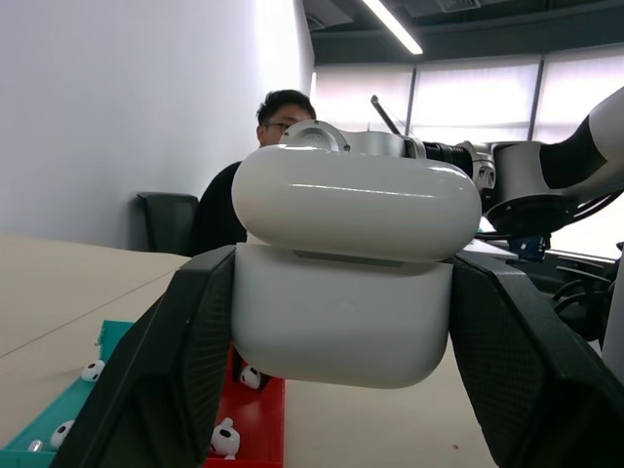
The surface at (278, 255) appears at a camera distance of 87 mm.
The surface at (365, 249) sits 81 mm from the camera.
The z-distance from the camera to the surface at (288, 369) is 87 mm.
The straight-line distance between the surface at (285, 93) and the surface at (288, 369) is 1097 mm.
